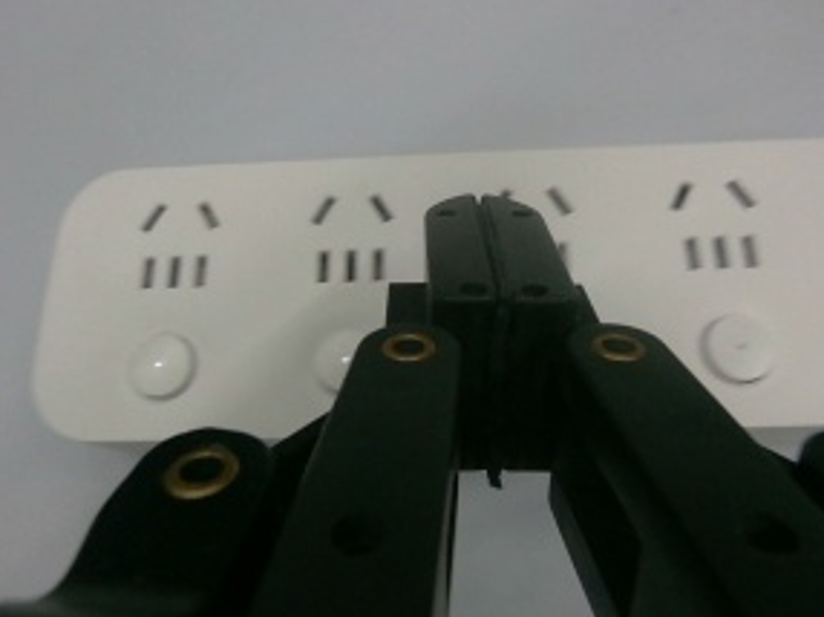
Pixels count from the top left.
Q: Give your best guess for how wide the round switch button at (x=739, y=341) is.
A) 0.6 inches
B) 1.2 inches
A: A) 0.6 inches
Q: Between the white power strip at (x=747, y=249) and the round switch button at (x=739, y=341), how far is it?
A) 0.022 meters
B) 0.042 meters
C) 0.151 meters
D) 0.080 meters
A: A) 0.022 meters
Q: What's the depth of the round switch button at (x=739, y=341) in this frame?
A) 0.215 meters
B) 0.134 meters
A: B) 0.134 meters
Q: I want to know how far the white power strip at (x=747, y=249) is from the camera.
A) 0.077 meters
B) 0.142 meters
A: B) 0.142 meters
